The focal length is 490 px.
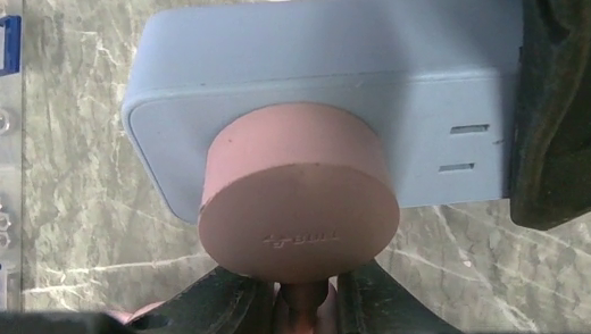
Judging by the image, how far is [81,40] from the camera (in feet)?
0.850

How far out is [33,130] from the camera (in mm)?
271

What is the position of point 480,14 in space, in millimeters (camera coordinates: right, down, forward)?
(35, -29, 92)

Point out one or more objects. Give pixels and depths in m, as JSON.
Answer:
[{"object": "pale blue flat socket block", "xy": [330, 48], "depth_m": 0.089}, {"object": "pink round plug", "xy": [296, 201], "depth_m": 0.084}]

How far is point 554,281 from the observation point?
0.186m

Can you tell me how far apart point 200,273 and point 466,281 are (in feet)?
0.402

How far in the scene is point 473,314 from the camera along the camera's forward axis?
19.6cm

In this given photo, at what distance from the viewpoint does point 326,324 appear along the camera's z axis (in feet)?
0.378

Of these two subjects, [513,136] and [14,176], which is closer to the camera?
[513,136]

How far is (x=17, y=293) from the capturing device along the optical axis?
0.882ft

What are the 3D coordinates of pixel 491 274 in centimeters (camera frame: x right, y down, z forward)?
(8.0, 4.4, 19.3)

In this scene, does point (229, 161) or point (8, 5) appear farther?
point (8, 5)

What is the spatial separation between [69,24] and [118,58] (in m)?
0.035

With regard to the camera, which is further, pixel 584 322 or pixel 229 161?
pixel 584 322

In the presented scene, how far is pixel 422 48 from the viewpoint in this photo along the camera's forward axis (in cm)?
8.7

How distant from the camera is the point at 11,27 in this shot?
0.235 meters

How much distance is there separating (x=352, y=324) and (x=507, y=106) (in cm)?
5.0

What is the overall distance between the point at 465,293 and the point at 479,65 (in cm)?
13.8
